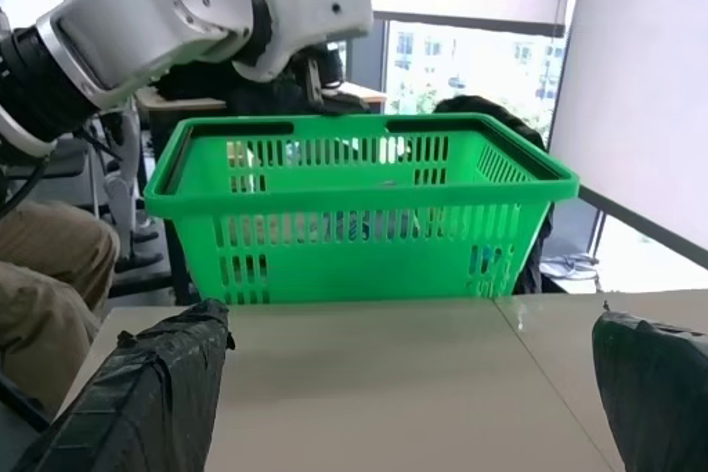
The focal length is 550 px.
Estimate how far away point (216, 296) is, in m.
0.498
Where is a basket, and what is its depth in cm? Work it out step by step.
Location: (318, 224)
Edges: (150, 212), (549, 204)
Span in pixels = √((549 - 150)² + (212 - 204)²) = 399 px
Actual span ≈ 34.0 cm
Depth = focal length × actual span / span in pixels = 550 × 34.0 / 399 = 46.9 cm
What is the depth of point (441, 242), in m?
0.492
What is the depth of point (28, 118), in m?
0.290
